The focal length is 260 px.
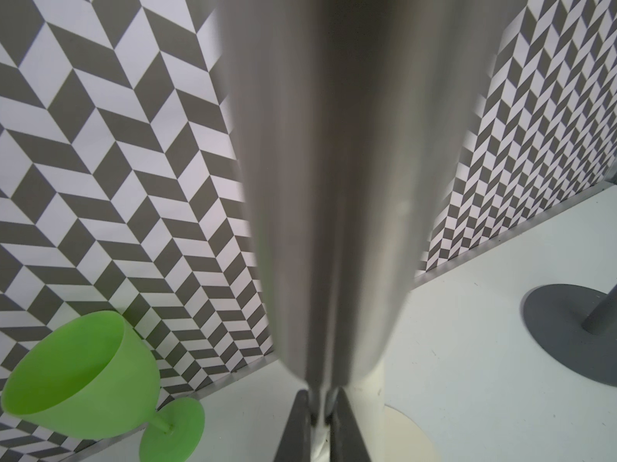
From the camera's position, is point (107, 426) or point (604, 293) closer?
point (107, 426)

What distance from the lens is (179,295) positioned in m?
0.27

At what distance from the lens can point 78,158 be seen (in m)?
0.18

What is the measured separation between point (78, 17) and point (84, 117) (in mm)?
51

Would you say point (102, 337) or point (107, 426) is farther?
point (102, 337)

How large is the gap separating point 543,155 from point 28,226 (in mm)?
620

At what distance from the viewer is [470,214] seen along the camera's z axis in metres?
0.40

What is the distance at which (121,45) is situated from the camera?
0.17 metres

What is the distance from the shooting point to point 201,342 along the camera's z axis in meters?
0.31

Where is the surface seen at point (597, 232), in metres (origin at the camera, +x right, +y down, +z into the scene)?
(0.492, 0.002, 0.448)

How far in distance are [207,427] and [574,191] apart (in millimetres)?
736

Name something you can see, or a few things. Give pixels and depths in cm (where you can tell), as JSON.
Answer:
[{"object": "grey metal spatula", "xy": [336, 200]}, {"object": "green goblet", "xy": [83, 371], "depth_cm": 22.3}]

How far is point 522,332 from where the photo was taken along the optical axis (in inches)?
13.32

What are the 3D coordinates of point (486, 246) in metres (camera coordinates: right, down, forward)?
(0.310, 0.027, 0.458)

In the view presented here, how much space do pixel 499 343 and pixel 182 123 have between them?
424mm

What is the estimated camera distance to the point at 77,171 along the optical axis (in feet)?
0.61

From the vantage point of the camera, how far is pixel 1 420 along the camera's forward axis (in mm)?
260

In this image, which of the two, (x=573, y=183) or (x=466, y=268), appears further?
(x=573, y=183)
